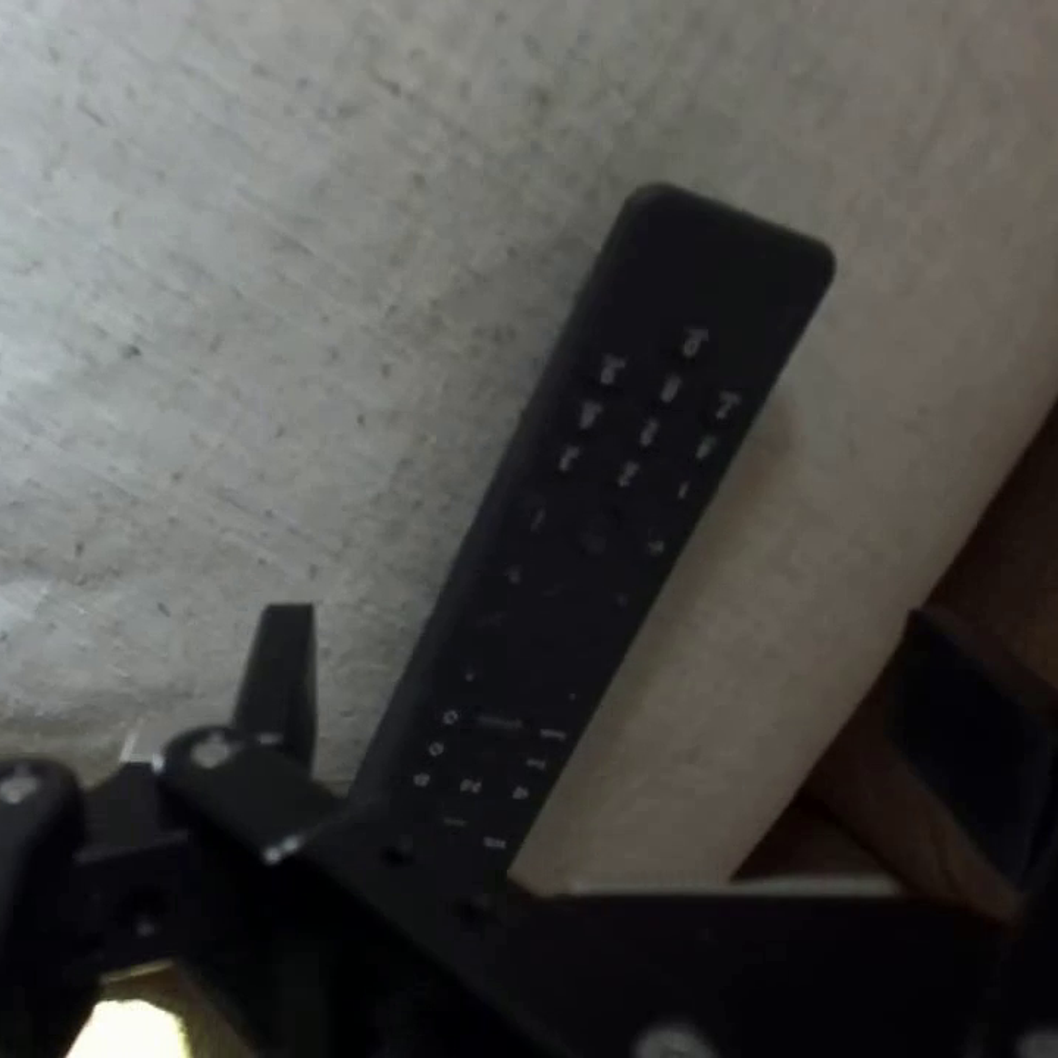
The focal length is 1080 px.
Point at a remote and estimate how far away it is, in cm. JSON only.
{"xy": [706, 284], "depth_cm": 20.0}
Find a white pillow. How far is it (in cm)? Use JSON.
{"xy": [8, 318], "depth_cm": 21.2}
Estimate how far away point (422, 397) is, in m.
0.222
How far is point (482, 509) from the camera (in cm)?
22.6
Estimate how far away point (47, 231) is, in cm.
20.5
